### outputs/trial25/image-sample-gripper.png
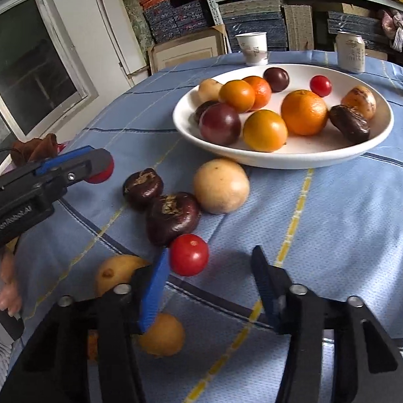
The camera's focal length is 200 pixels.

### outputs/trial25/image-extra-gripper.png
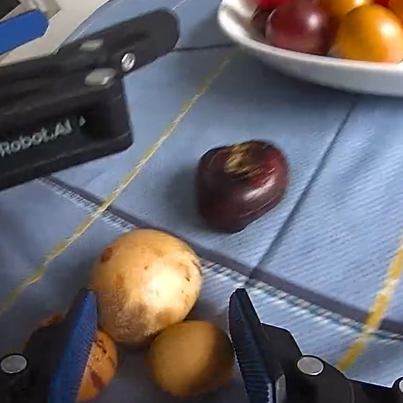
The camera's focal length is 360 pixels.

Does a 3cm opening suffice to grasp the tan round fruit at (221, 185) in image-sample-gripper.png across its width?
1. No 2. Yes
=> 1
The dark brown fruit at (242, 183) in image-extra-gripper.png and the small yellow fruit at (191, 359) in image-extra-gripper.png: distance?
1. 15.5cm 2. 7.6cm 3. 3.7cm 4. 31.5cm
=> 2
